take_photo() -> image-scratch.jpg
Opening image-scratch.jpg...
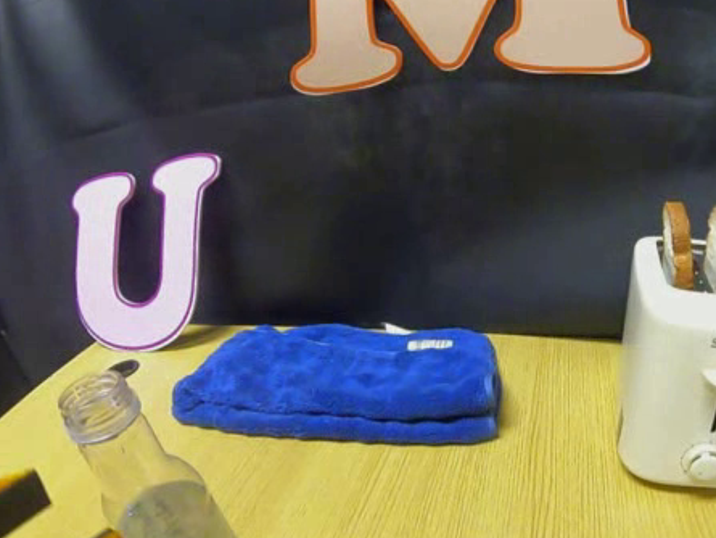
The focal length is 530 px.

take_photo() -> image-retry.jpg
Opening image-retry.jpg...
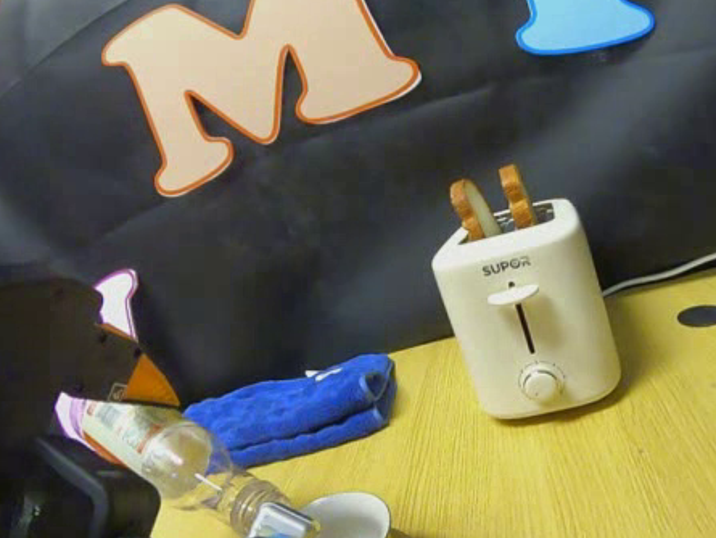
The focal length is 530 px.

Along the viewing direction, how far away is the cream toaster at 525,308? about 35.5 centimeters
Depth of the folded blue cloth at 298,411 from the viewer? about 52.5 centimeters
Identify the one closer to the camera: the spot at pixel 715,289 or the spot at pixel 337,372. the spot at pixel 715,289
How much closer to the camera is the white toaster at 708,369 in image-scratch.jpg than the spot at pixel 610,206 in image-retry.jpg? 28.6 centimeters
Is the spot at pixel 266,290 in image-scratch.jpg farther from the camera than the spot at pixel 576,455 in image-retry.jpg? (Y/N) Y
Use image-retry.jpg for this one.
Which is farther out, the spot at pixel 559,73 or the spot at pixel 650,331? the spot at pixel 559,73
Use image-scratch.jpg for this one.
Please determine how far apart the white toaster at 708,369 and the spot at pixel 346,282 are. about 49.8 centimeters
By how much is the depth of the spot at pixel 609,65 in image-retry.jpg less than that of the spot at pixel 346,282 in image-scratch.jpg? 18.6 centimeters
